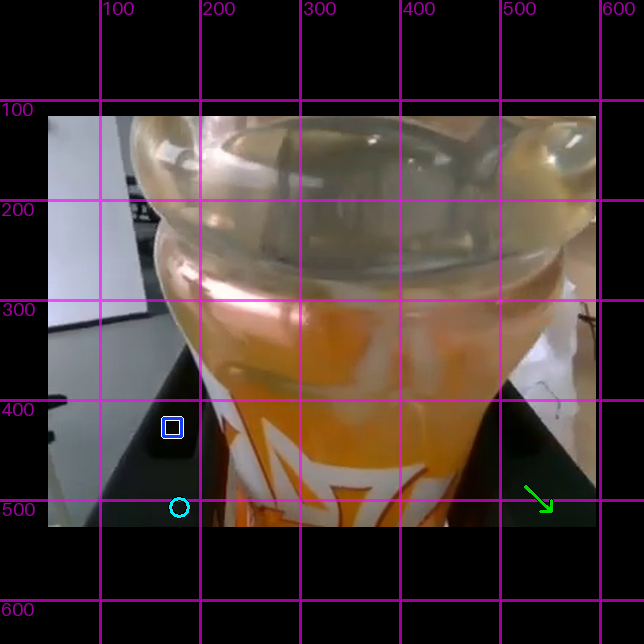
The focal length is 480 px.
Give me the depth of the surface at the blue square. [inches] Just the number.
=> 3.4
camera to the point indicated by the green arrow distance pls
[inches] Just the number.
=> 2.9
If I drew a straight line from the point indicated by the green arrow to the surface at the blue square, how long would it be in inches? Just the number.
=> 2.5
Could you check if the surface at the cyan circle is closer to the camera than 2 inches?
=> No
